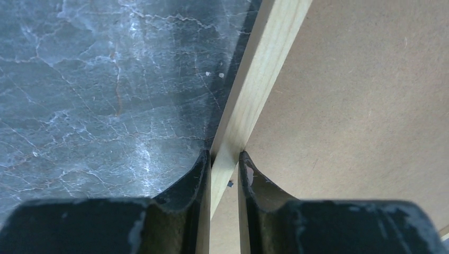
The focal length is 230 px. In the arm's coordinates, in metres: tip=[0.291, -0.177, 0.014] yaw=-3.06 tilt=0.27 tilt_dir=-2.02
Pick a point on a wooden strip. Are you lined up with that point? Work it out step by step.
Wooden strip: at (281, 15)
Spot straight below the gripper: (225, 156)
Gap right in the picture ≈ 0.025 m
Gap up in the picture ≈ 0.085 m
Picture right, in the arm's axes = (cos(yaw), sin(yaw)) = (cos(-3.06), sin(-3.06)) = (-0.997, -0.082)
Picture up, in the arm's axes = (-sin(yaw), cos(yaw)) = (0.082, -0.997)
Move = gap right × picture right + gap up × picture up = 0.025 × (-0.997, -0.082) + 0.085 × (0.082, -0.997) = (-0.018, -0.087) m
Target = tip + move = (0.291, -0.177) + (-0.018, -0.087) = (0.273, -0.264) m
Length of the move = √((-0.018)² + (-0.087)²) = 0.089 m
Lined up (within 0.02 m)? 0.089 ≥ 0.02, so no
